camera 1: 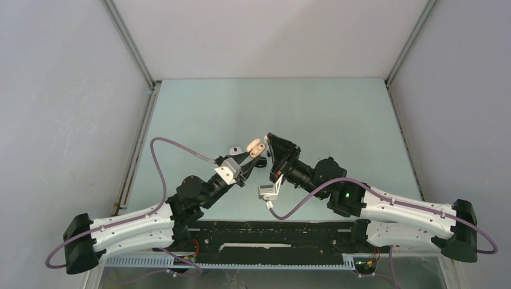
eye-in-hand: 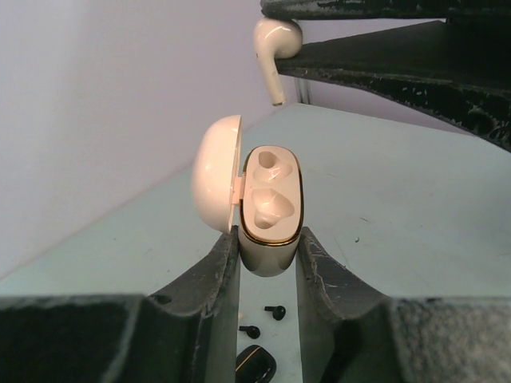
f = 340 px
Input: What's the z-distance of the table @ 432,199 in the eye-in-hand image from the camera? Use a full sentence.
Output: The camera depth at the table @ 432,199 in the eye-in-hand image is 21.1 in.
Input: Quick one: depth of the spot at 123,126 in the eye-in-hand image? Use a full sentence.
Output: The spot at 123,126 in the eye-in-hand image appears at a camera distance of 27.2 in.
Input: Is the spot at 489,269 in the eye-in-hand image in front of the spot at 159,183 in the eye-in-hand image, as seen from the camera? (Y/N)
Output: Y
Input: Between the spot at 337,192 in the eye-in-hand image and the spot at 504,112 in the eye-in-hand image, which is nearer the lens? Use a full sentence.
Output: Depth-wise, of the spot at 504,112 in the eye-in-hand image and the spot at 337,192 in the eye-in-hand image, the nearer is the spot at 504,112 in the eye-in-hand image.
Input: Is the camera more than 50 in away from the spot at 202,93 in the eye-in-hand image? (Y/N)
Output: N
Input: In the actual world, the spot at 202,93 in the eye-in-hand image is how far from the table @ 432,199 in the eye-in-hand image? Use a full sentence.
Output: Measured point to point, the spot at 202,93 in the eye-in-hand image and the table @ 432,199 in the eye-in-hand image are 20.8 in apart.
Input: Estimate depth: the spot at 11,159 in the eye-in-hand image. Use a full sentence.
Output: The distance from the camera to the spot at 11,159 in the eye-in-hand image is 23.2 in.
